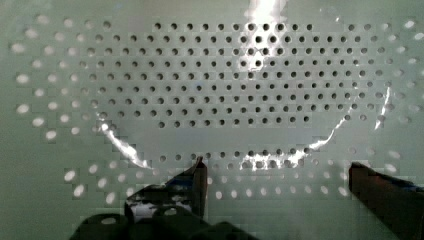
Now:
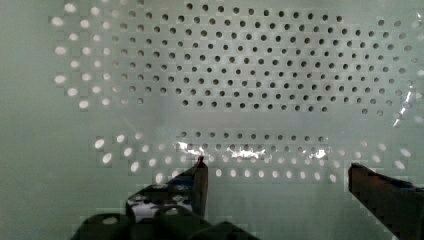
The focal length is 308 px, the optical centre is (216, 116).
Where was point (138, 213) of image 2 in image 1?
on the gripper
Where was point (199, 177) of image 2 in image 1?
on the gripper
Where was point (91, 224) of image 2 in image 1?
on the gripper
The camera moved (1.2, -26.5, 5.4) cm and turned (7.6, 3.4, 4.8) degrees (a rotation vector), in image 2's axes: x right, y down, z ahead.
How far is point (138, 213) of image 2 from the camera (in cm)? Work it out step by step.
Match in image 1: it moves with the camera, so can't triangulate
Depth ≈ 10.7 cm
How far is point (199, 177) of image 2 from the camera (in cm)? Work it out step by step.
Match in image 1: it moves with the camera, so can't triangulate
Depth ≈ 13.7 cm
